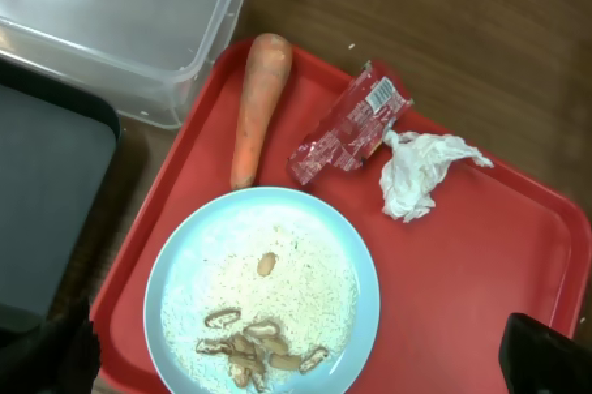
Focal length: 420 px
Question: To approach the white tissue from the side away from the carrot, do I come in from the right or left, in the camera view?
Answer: right

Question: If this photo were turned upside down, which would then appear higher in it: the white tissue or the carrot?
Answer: the white tissue

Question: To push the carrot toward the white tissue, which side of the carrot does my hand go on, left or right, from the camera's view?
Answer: left

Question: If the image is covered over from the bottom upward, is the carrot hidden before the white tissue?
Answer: no

